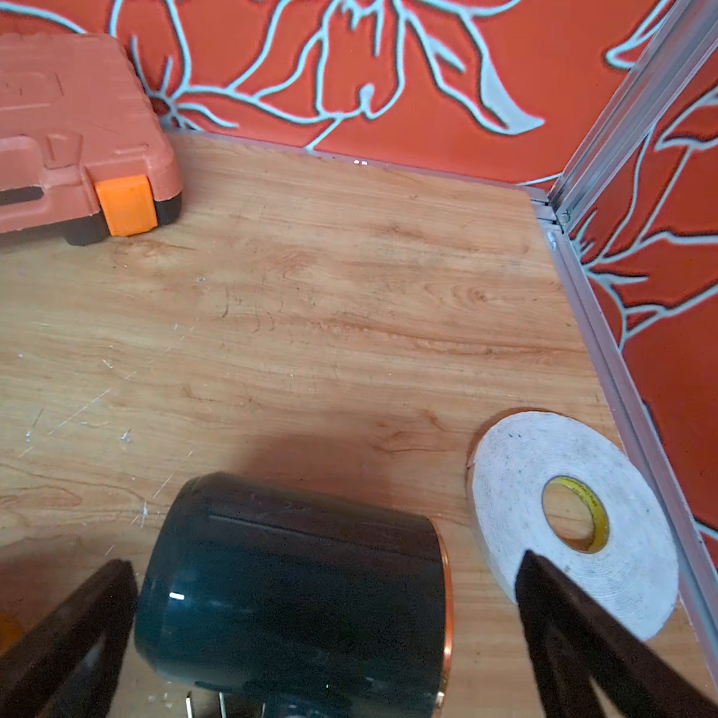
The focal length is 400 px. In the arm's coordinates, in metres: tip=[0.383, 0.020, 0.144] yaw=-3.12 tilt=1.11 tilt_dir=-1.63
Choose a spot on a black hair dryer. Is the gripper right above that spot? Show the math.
Black hair dryer: pixel (293, 589)
Spot straight below the gripper: (303, 607)
Gap right in the picture ≈ -0.004 m
Gap up in the picture ≈ 0.005 m
Picture right, in the arm's axes = (cos(yaw), sin(yaw)) = (cos(-3.12), sin(-3.12)) = (-1.000, -0.022)
Picture up, in the arm's axes = (-sin(yaw), cos(yaw)) = (0.022, -1.000)
Move = gap right · picture right + gap up · picture up = -0.004 · (-1.000, -0.022) + 0.005 · (0.022, -1.000) = (0.004, -0.005) m
New position = tip + move = (0.383, 0.020) + (0.004, -0.005) = (0.387, 0.015) m
Distance to move = √(0.004² + (-0.005)²) = 0.006 m
Lined up (within 0.02 m)? 0.006 < 0.02, so yes
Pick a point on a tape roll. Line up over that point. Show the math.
Tape roll: pixel (566, 516)
Spot straight below the gripper: (303, 607)
Gap right in the picture ≈ 0.169 m
Gap up in the picture ≈ 0.055 m
Picture right, in the arm's axes = (cos(yaw), sin(yaw)) = (cos(-3.12), sin(-3.12)) = (-1.000, -0.022)
Picture up, in the arm's axes = (-sin(yaw), cos(yaw)) = (0.022, -1.000)
Move = gap right · picture right + gap up · picture up = 0.169 · (-1.000, -0.022) + 0.055 · (0.022, -1.000) = (-0.168, -0.059) m
New position = tip + move = (0.383, 0.020) + (-0.168, -0.059) = (0.215, -0.039) m
Distance to move = √((-0.168)² + (-0.059)²) = 0.178 m
Lined up already (within 0.02 m)? 0.178 ≥ 0.02, so no
